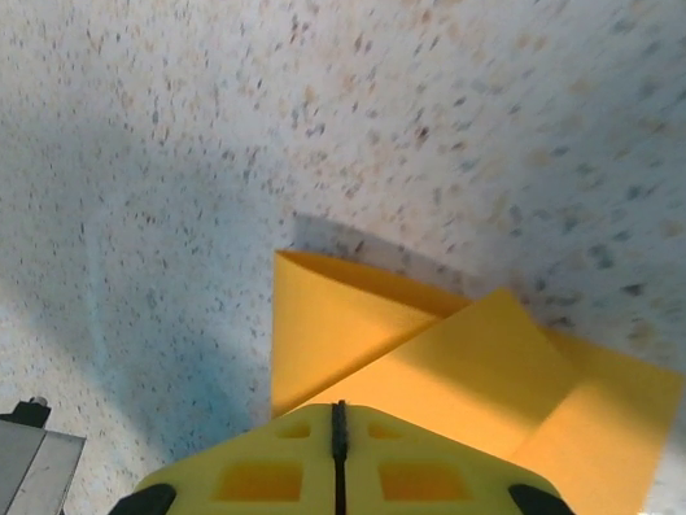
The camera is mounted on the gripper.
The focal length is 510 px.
How distant is the spot at (295, 188) from the spot at (633, 249)? Measure in m. Tell me briefly. -> Close to 0.085m.
Can you tell how far the spot at (633, 249) is from the camera? Measure in m. Tell me briefly. -> Its depth is about 0.091m.
Compare the paper located at (461, 354) with the spot at (186, 395): which one is closer to the camera? Tell me briefly. -> The nearer one is the paper located at (461, 354).
Distance from the spot at (126, 130) to the paper located at (461, 354)? Measure in m. Tell me briefly. -> Around 0.158m.
Guess how far the spot at (126, 130) is from the lens. Measure in m. Tell me briefly. -> Maybe 0.197m.
How far into the scene is the spot at (451, 292), counting from the camera? Measure in m. Tell me briefly. -> Looks like 0.115m.
Could you work out the distance between the spot at (451, 292) and the spot at (18, 343)? Measure in m. Tell me briefly. -> My estimate is 0.321m.
